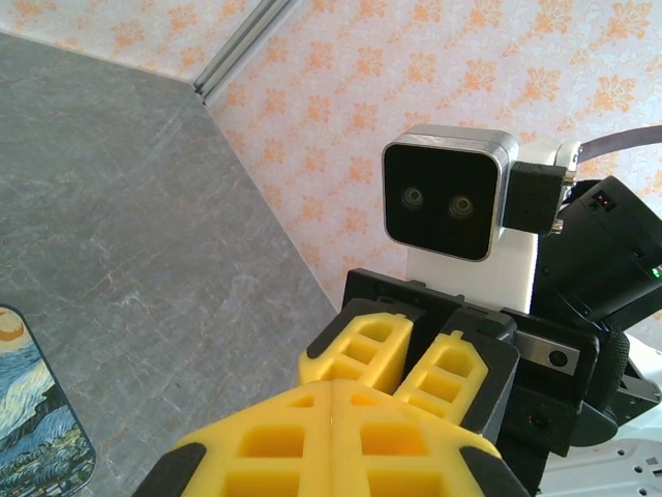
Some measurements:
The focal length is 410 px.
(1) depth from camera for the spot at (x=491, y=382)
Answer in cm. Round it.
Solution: 12
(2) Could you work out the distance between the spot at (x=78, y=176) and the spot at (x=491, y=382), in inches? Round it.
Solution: 19
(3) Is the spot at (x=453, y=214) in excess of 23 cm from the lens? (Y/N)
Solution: N
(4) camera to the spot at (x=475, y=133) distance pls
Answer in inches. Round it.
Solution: 6
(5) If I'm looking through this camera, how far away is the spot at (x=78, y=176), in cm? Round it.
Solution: 46
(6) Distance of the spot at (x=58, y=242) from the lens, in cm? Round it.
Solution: 40
